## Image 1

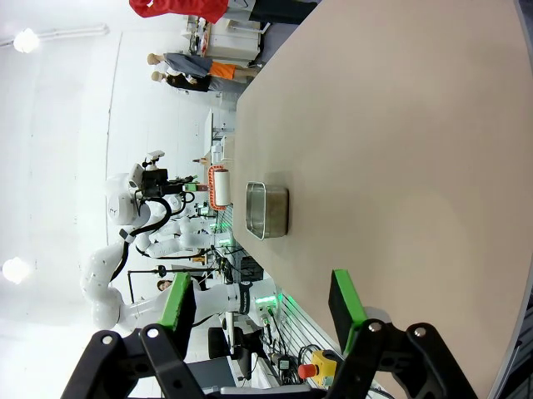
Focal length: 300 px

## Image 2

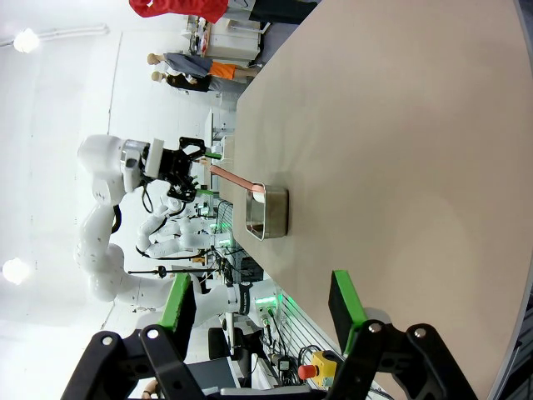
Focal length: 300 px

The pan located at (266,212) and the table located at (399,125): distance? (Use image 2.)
Measured in 3D, the distance from the pan located at (266,212) to the table located at (399,125) is 361 millimetres.
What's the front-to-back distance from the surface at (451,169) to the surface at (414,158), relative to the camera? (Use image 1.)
The surface at (414,158) sits deeper in the scene than the surface at (451,169), by 48 millimetres.
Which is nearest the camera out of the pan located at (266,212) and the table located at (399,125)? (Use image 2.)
Of the pan located at (266,212) and the table located at (399,125), the camera is closer to the table.
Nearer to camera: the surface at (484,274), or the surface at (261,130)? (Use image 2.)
The surface at (484,274) and the surface at (261,130) differ in depth, and the closer of them is the surface at (484,274).
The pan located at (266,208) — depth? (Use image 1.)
From where the picture was taken, the pan located at (266,208) is about 622 millimetres away.
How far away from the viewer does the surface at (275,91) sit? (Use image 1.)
The distance from the camera to the surface at (275,91) comes out to 745 millimetres.
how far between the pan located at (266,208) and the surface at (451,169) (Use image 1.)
Straight-line distance, the pan located at (266,208) to the surface at (451,169): 416 millimetres.
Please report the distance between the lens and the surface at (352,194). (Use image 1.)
The distance between the lens and the surface at (352,194) is 412 millimetres.
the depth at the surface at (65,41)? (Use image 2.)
The camera is separated from the surface at (65,41) by 3524 millimetres.
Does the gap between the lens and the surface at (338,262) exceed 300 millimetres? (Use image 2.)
yep
